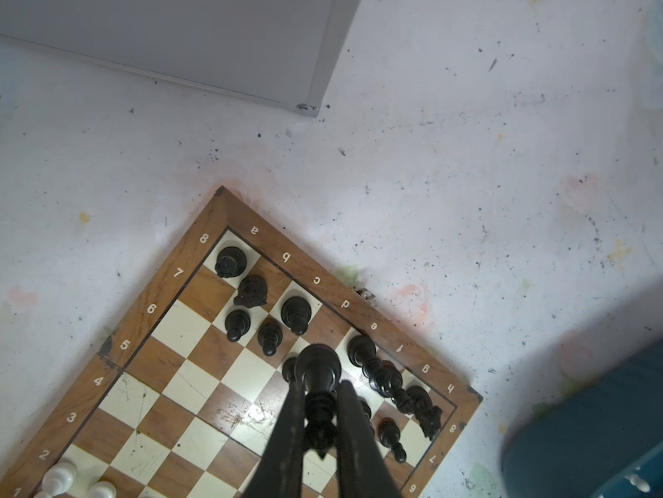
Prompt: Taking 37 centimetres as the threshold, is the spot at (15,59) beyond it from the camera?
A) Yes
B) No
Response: B

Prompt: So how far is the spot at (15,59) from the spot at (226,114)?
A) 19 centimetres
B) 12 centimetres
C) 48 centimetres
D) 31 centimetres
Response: B

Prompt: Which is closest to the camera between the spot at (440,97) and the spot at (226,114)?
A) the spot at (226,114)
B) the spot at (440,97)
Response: A

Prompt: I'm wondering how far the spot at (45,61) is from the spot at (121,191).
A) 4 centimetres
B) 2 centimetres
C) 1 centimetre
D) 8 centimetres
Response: D

